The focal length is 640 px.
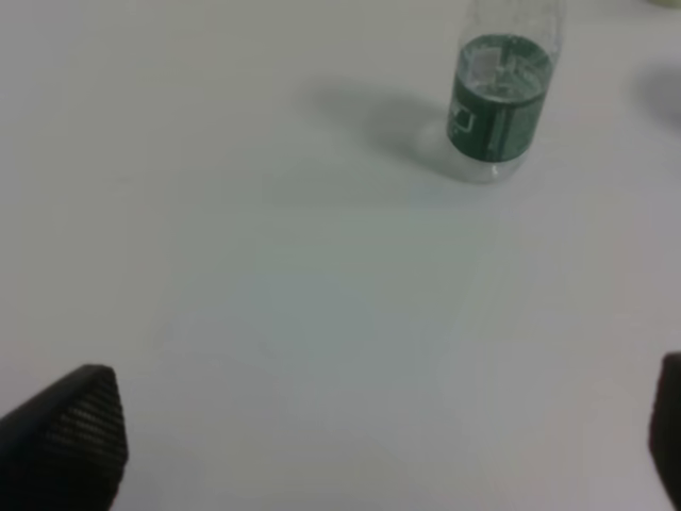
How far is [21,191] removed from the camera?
41.4 centimetres

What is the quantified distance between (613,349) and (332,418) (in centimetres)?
15.5

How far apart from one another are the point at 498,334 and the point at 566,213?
0.101m

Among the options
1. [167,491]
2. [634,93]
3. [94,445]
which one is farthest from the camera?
[634,93]

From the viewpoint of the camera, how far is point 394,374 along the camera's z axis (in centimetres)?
34.1

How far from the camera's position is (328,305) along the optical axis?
0.365 meters

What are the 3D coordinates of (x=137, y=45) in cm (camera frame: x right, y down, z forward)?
(-16.3, -16.7, 50.9)

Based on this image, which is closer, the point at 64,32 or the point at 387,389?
the point at 387,389

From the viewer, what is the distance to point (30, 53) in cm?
50.0

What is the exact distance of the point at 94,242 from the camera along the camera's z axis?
1.284 feet

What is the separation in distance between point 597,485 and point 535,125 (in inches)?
8.22

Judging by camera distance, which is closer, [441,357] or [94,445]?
[94,445]

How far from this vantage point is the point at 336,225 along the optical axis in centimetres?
39.9

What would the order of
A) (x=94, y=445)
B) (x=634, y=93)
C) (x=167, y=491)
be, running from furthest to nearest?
(x=634, y=93) > (x=167, y=491) > (x=94, y=445)

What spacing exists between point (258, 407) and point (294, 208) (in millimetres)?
133

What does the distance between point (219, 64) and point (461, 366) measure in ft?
0.979

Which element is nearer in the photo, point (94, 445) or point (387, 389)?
point (94, 445)

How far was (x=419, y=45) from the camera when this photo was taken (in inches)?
19.99

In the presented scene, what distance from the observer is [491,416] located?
32.7 centimetres

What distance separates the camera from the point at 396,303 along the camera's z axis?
0.366m

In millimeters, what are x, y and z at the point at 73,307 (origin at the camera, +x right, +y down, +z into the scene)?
(-153, 27, 364)

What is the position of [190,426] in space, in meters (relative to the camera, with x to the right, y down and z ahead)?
(-0.077, 0.083, 0.323)

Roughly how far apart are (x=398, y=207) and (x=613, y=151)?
0.153m
